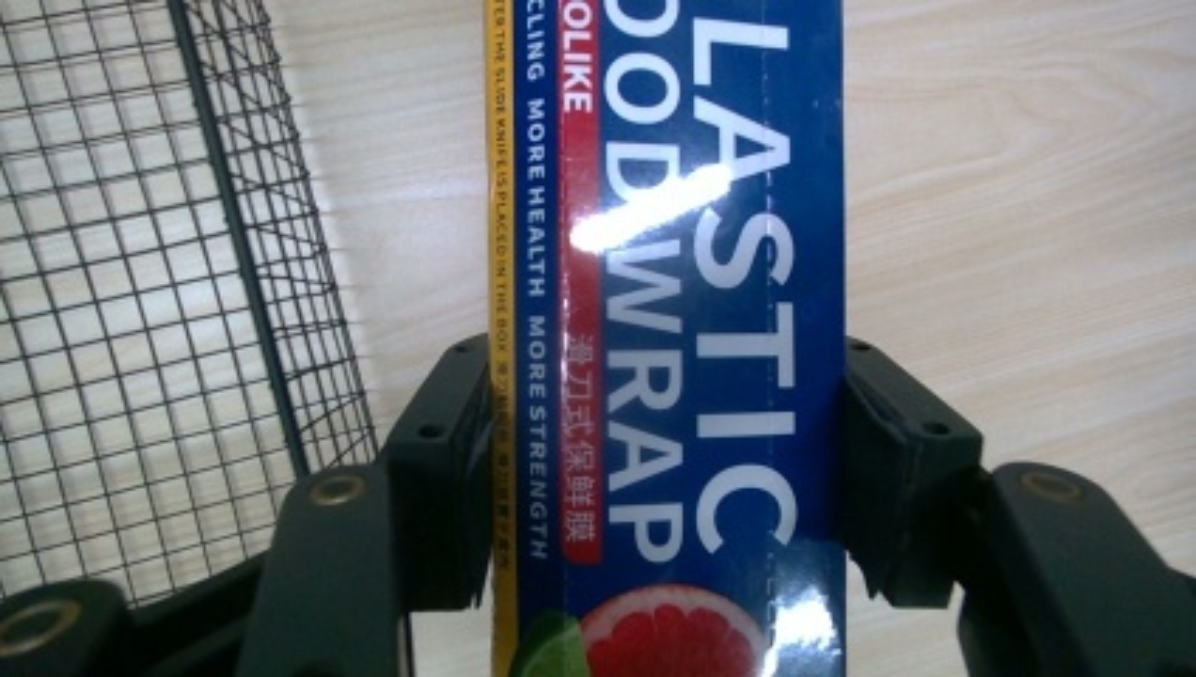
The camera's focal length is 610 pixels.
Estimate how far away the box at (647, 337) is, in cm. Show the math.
Actual span: about 4.3 cm
Edge pixels: (493, 338), (843, 336)
Span in pixels = sqrt((843 - 493)^2 + (338 - 336)^2) = 350 px
Distance from the camera = focal length * actual span / span in pixels = 610 * 4.3 / 350 = 7.5 cm
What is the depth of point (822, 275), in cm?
7.5
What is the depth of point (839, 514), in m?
0.075
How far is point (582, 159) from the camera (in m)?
0.069
